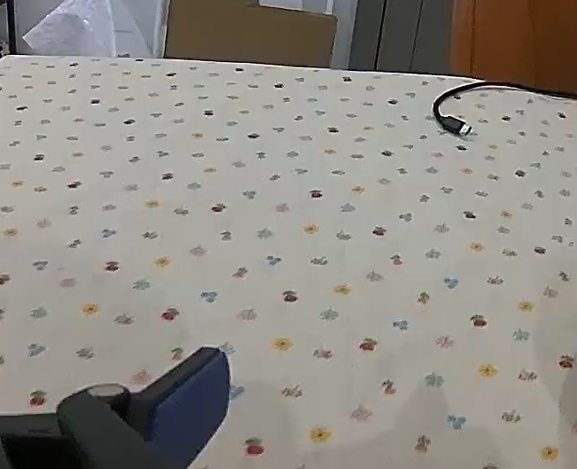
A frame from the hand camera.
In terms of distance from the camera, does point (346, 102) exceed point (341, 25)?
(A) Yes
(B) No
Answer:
(B)
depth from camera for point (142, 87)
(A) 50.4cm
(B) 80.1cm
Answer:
(A)
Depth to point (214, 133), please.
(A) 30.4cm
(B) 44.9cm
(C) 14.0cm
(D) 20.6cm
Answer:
(B)
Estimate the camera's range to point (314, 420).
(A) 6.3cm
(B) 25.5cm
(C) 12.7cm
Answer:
(B)
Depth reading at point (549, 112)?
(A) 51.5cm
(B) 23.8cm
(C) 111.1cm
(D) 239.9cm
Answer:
(A)
